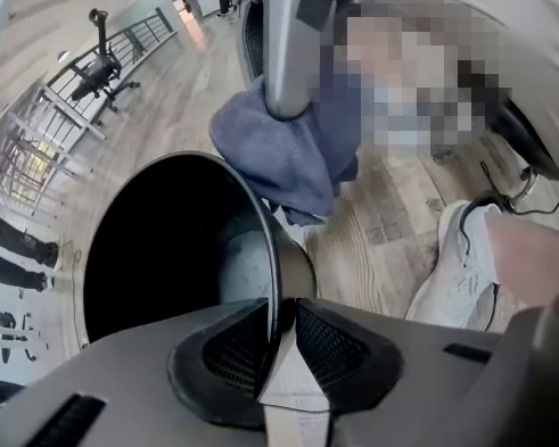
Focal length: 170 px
Camera-to-spot at pixel x=229, y=125 range?
Answer: 0.102 m
What is the distance between the spot at pixel x=411, y=209 and the spot at pixel x=369, y=223, measured point to point?
Answer: 0.096 m
please estimate depth for the spot at pixel x=411, y=209
Answer: 0.293 m
Now determine: the spot at pixel x=313, y=110 or the spot at pixel x=369, y=223, which is farther from the camera?
Answer: the spot at pixel x=369, y=223
